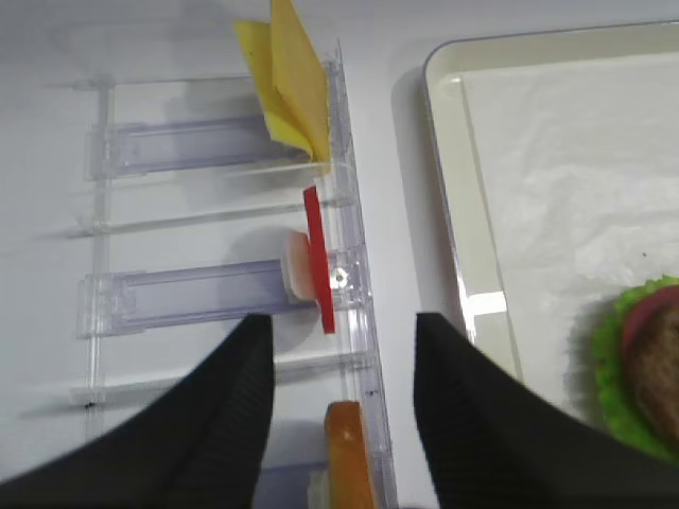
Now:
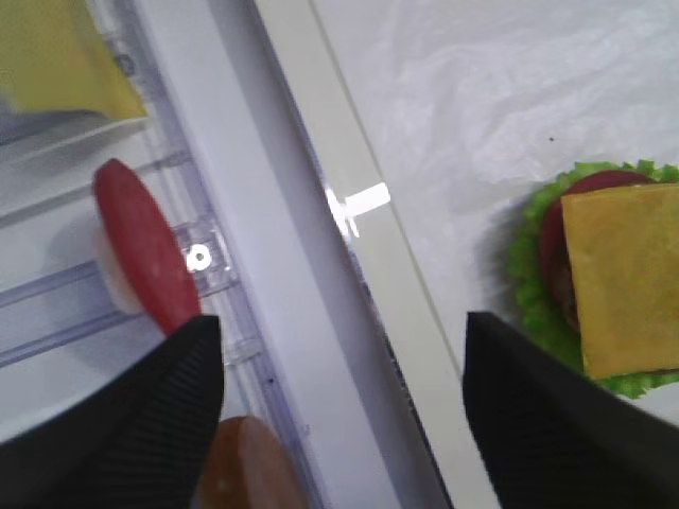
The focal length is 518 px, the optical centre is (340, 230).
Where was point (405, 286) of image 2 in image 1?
[499, 344]
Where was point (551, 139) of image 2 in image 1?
[644, 254]
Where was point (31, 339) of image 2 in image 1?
[200, 309]
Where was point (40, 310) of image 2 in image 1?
[213, 289]
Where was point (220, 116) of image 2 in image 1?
[379, 178]
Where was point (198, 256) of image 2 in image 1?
[339, 277]
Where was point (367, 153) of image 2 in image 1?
[487, 230]
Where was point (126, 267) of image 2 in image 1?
[316, 259]
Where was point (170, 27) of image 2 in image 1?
[358, 109]
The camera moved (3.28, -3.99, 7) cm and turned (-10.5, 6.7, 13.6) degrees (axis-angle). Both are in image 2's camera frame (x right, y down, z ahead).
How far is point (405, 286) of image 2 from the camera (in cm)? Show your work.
Same point in image 1: (499, 344)
Lens distortion: small
Corrected for the turn = (499, 344) rotated by (10.5, -6.7, -13.6) degrees = (443, 215)
Disparity in y = 215 - 286 = -71 px
Pixels from centre = 215 - 230 = -15 px
Depth = (focal length * move down - pixels from centre * move ahead) / disparity = (518 * (-3.99) - (-15) * 7) / (-71) = (-2066.82 - (-105)) / (-71) = -1961.82 / (-71) = 27.6 cm
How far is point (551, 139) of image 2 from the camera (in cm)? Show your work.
Same point in image 1: (644, 254)
Lens distortion: small
Corrected for the turn = (644, 254) rotated by (10.5, -6.7, -13.6) degrees = (559, 98)
Disparity in y = 98 - 139 = -41 px
Pixels from centre = 98 - 230 = -132 px
Depth = (focal length * move down - pixels from centre * move ahead) / disparity = (518 * (-3.99) - (-132) * 7) / (-41) = (-2066.82 - (-924)) / (-41) = -1142.82 / (-41) = 27.9 cm
